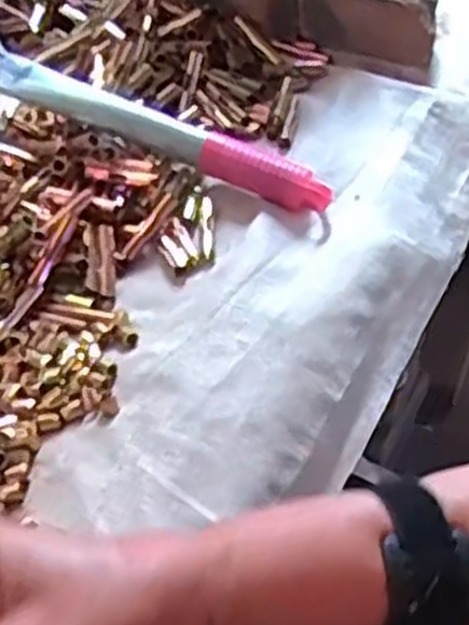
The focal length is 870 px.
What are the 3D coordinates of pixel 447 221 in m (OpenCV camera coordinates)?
(0.146, -0.062, 0.593)

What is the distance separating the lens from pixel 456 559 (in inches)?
12.12

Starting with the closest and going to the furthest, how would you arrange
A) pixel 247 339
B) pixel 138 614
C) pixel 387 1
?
pixel 138 614, pixel 247 339, pixel 387 1

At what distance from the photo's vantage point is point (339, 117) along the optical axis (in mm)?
617

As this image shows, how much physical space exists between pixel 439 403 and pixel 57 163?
666 mm

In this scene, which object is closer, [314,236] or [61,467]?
[61,467]

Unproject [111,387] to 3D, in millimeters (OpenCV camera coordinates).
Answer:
(-66, 41, 468)

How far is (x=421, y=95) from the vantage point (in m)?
0.63

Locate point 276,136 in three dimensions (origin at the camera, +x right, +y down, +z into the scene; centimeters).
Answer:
(3.0, -12.0, 61.1)

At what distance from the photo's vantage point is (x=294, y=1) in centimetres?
67.8

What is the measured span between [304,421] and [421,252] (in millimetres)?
156

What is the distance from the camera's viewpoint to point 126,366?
0.48m

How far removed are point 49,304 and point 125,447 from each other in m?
0.12

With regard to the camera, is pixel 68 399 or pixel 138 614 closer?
pixel 138 614

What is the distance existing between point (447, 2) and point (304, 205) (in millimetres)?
294

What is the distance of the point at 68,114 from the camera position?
0.59m

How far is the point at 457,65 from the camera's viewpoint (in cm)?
68.0

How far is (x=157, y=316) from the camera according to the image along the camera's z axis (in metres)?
0.51

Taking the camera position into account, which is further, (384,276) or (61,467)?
(384,276)

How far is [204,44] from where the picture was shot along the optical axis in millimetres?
648

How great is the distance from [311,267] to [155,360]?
116 mm

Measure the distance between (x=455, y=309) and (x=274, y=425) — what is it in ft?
2.62

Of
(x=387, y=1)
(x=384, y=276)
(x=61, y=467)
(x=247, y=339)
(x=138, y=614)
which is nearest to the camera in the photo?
(x=138, y=614)
